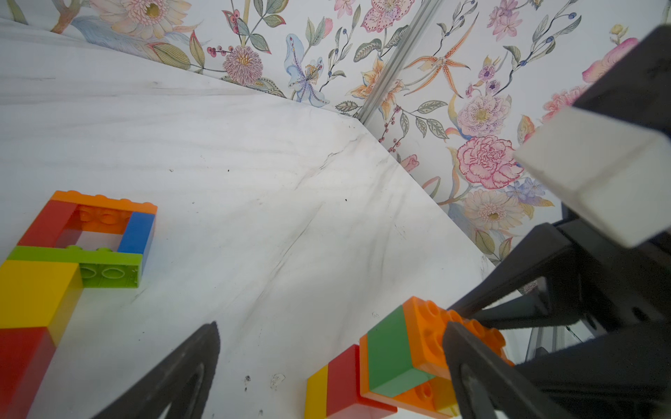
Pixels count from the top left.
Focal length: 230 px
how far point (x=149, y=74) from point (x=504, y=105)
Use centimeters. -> ~78.3 cm
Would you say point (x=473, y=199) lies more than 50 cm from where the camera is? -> yes
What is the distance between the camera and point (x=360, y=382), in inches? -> Roughly 5.3 in from the viewpoint.
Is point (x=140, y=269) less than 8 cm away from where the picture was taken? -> no
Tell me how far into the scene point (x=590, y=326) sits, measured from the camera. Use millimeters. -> It's roughly 133 mm from the lens.
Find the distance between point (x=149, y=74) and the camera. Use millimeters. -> Somewhere near 391 mm.
